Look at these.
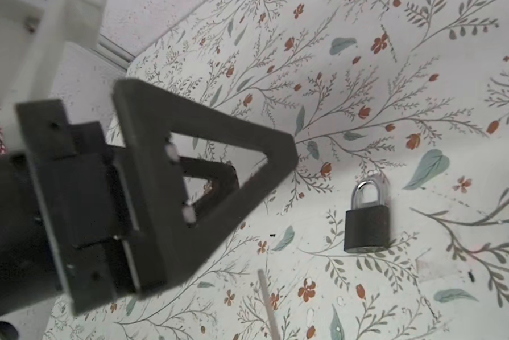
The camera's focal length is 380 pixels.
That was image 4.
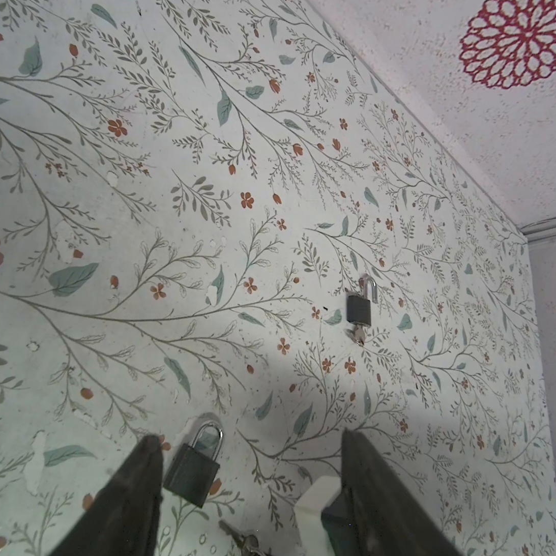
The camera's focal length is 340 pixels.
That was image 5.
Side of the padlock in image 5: left.
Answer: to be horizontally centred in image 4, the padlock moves left.
